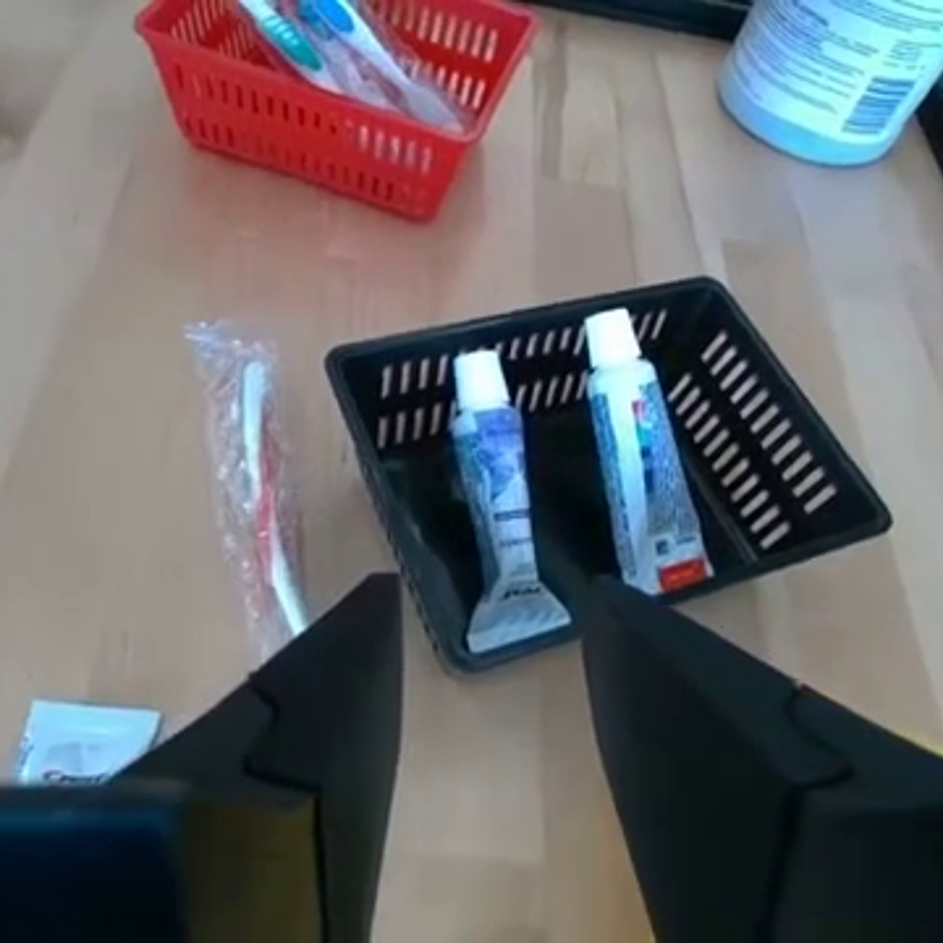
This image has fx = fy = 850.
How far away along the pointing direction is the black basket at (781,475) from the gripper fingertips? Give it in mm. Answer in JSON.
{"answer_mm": 182}
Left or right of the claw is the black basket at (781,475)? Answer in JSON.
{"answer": "right"}
